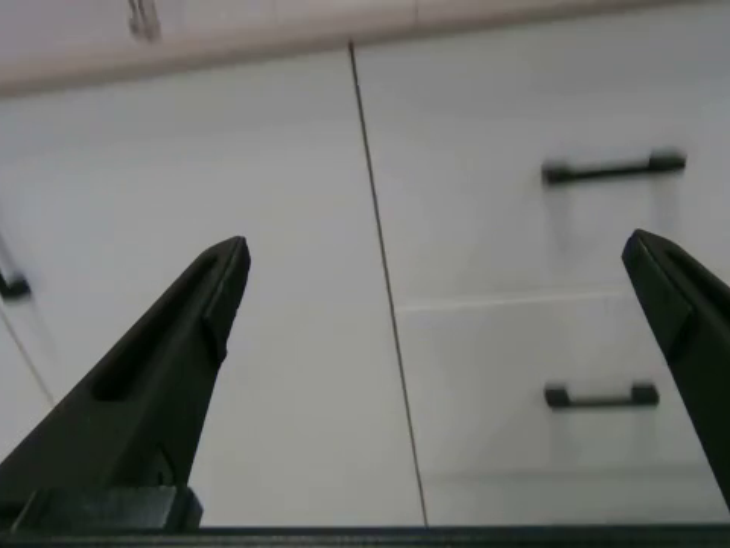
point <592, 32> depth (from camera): 337mm
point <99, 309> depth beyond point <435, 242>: 76mm
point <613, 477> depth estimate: 506mm
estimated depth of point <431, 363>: 468mm
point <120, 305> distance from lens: 487mm
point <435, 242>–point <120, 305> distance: 304mm
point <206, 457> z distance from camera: 558mm
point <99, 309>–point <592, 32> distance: 486mm
